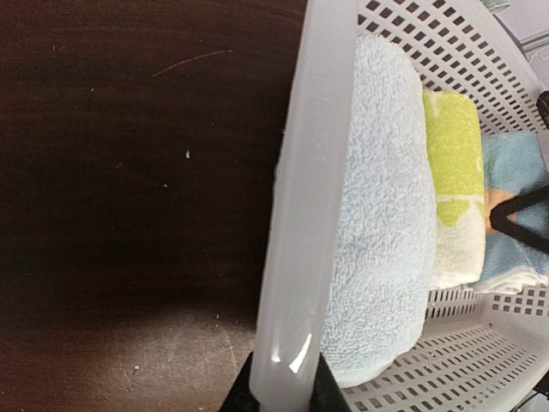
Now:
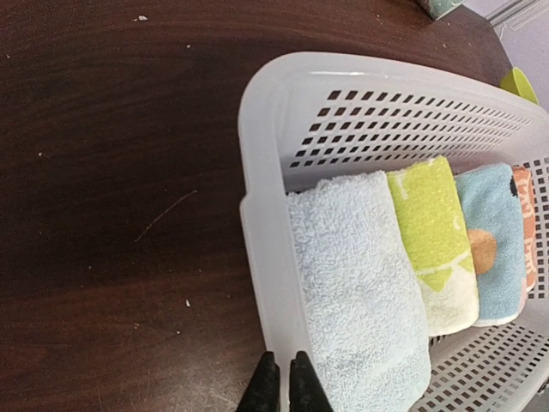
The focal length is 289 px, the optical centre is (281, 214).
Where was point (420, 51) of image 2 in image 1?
hidden
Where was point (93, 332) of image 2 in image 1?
[66, 161]
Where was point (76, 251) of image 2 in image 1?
[85, 71]
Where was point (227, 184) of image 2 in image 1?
[264, 56]
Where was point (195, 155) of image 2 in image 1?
[239, 23]
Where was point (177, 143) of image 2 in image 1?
[225, 9]
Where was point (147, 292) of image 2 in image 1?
[146, 129]
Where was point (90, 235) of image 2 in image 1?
[106, 59]
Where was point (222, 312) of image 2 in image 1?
[223, 177]
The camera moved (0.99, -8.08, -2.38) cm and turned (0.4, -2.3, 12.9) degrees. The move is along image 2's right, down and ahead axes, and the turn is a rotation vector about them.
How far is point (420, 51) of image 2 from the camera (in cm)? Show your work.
In image 1: hidden, so can't triangulate
Depth ≈ 31.4 cm
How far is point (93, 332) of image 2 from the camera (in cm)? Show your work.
In image 1: (66, 161)
Lens distortion: too large to triangulate
Depth ≈ 15.5 cm
